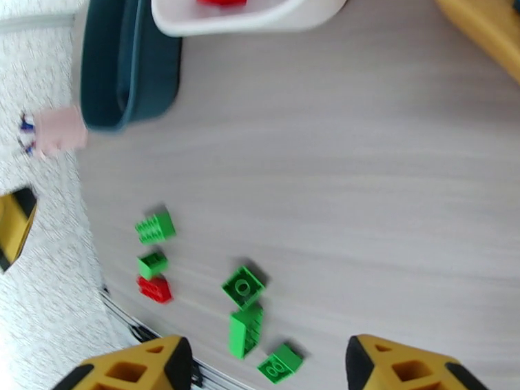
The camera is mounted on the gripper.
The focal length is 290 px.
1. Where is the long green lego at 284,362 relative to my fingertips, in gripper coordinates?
Move 0.3 in to the right, 7.0 in down and 4.2 in forward.
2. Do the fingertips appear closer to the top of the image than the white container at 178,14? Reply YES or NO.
NO.
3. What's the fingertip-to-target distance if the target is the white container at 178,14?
It measures 9.5 in.
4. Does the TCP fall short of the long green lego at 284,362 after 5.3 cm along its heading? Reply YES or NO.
YES.
